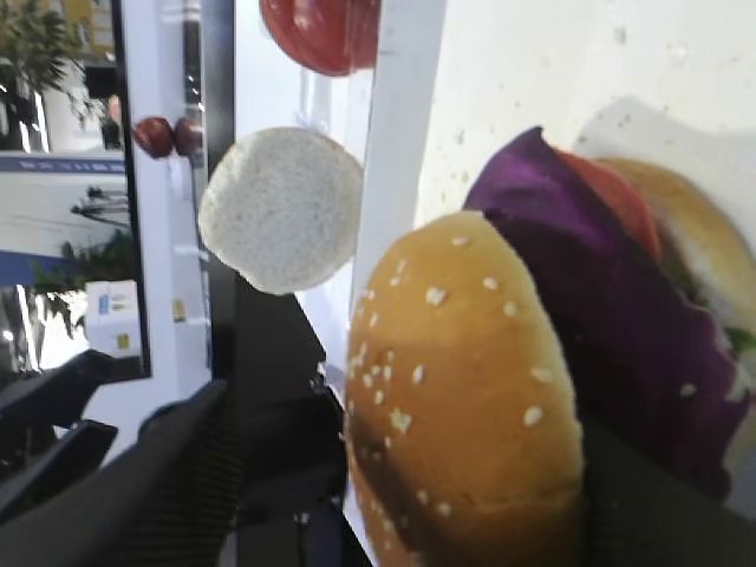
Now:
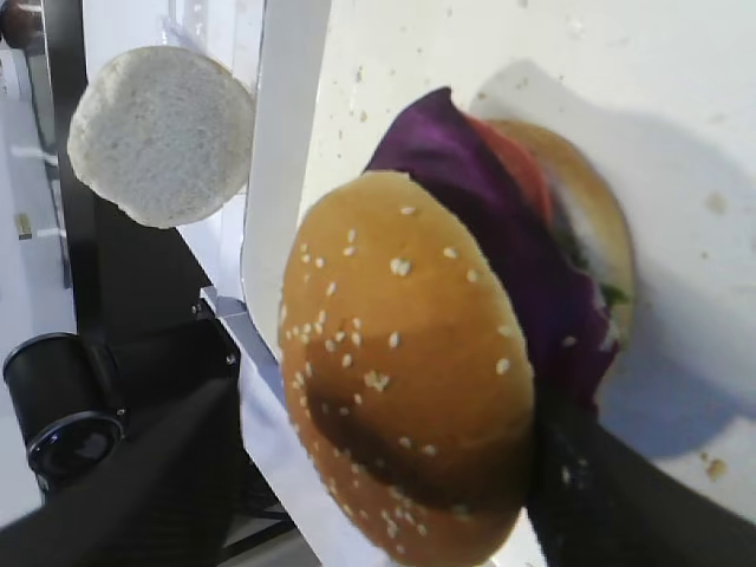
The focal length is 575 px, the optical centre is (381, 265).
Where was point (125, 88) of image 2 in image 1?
[251, 165]
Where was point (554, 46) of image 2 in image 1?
[657, 78]
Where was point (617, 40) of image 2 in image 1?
[725, 60]
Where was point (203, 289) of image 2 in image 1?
[320, 364]
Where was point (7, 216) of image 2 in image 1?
[166, 301]
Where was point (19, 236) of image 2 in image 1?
[174, 319]
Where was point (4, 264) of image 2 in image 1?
[160, 346]
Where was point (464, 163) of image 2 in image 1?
[555, 196]
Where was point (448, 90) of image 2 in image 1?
[539, 128]
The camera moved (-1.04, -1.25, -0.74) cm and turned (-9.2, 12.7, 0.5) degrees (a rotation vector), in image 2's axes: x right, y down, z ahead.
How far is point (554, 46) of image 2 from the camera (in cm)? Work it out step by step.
Same point in image 1: (657, 78)
Lens distortion: small
With the camera's turn undone = (657, 78) rotated by (9.2, -12.7, -0.5) degrees = (523, -13)
Disparity in y = -13 - 46 = -59 px
Pixels from centre = -13 - 265 = -278 px
Depth = (focal length * move down - pixels from centre * move ahead) / disparity = (575 * (-1.25) - (-278) * (-0.74)) / (-59) = (-718.75 - 205.72) / (-59) = -924.47 / (-59) = 15.7 cm
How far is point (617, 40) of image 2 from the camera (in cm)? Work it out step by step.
Same point in image 1: (725, 60)
Lens distortion: small
With the camera's turn undone = (725, 60) rotated by (9.2, -12.7, -0.5) degrees = (585, -26)
Disparity in y = -26 - 40 = -66 px
Pixels from centre = -26 - 265 = -291 px
Depth = (focal length * move down - pixels from centre * move ahead) / disparity = (575 * (-1.25) - (-291) * (-0.74)) / (-66) = (-718.75 - 215.34) / (-66) = -934.09 / (-66) = 14.2 cm
